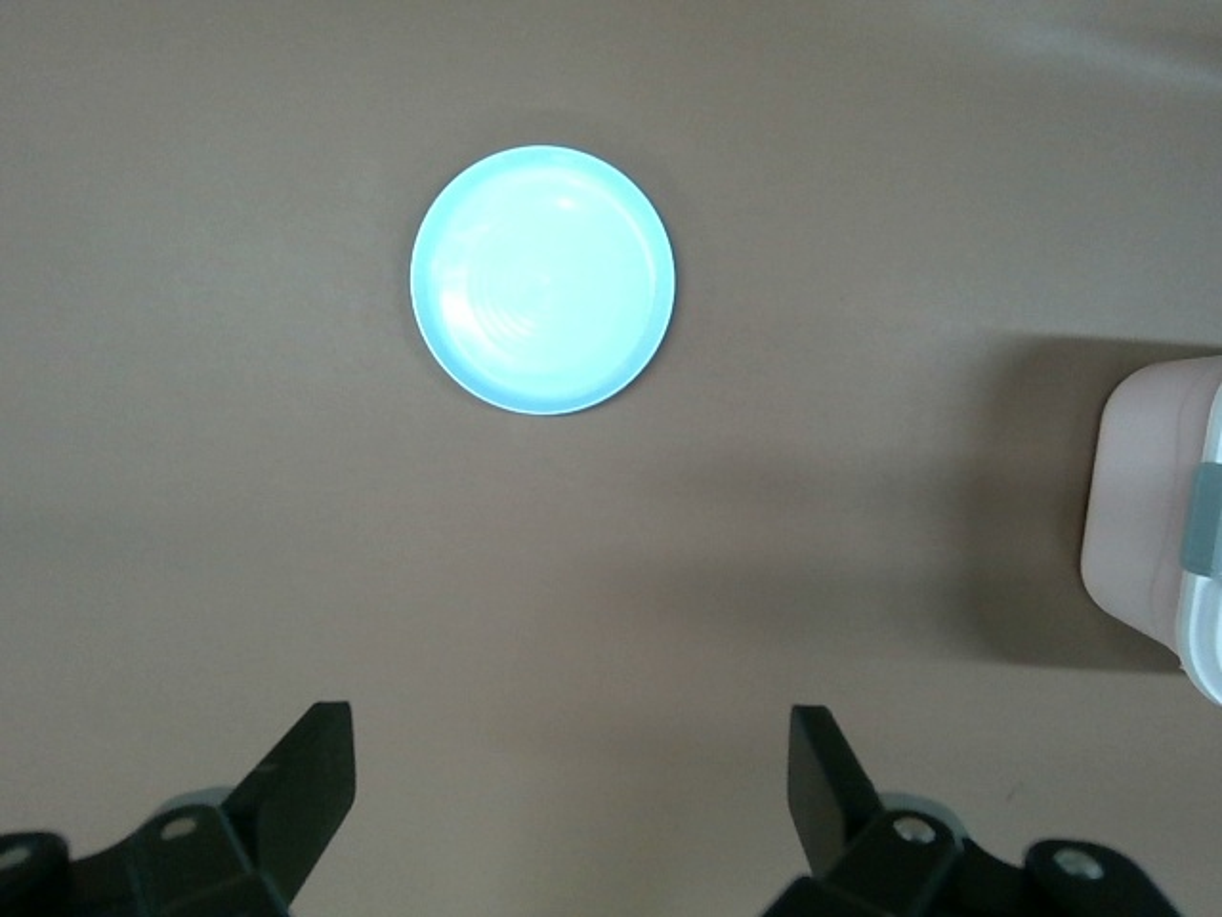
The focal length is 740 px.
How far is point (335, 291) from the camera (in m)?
0.533
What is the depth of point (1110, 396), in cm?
54.6
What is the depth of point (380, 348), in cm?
53.8
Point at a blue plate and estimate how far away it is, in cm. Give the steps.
Location: (541, 256)
Edges: (448, 185), (637, 374)
Apparent span = √((637 - 448)² + (374 - 185)²) = 267 px
True span ≈ 18.5 cm
Depth = focal length × true span / apparent span = 740 × 18.5 / 267 = 51.3 cm
